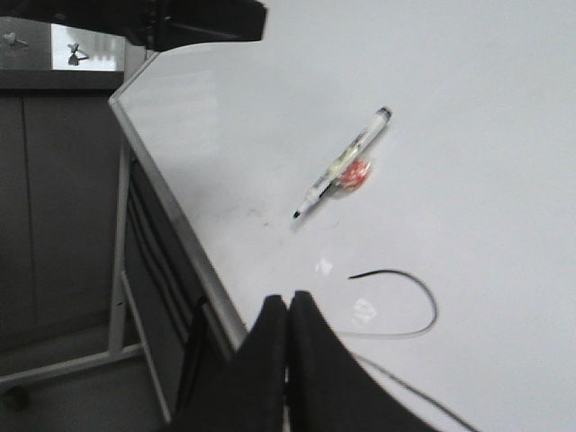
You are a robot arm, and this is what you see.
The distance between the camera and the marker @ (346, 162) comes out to 424 mm.
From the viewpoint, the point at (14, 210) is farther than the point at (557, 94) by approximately 598 mm.
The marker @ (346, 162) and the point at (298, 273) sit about 116 mm from each other.
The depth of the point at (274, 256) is 444 mm.
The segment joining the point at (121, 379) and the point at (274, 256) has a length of 981 mm.
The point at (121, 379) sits 1210 mm from the camera.
